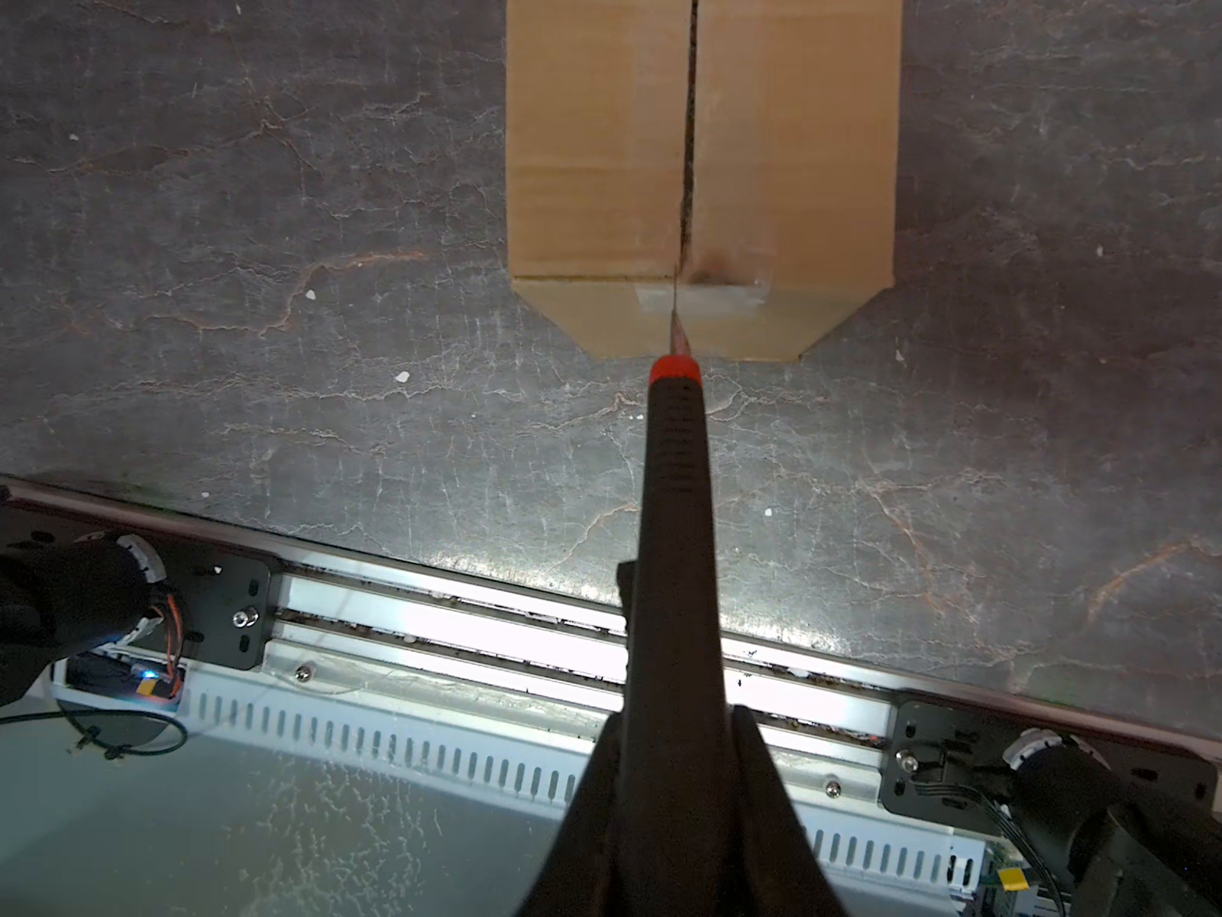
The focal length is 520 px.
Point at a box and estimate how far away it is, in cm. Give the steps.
Position in the image: (703, 122)
Endpoints: (507, 179), (894, 179)
Apparent span = 894 − 507 = 387 px
Real span ≈ 12.8 cm
Distance from the camera = focal length × real span ÷ apparent span = 520 × 12.8 ÷ 387 = 17.2 cm
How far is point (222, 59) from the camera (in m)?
0.342
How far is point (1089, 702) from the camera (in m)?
0.346
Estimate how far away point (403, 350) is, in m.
0.341
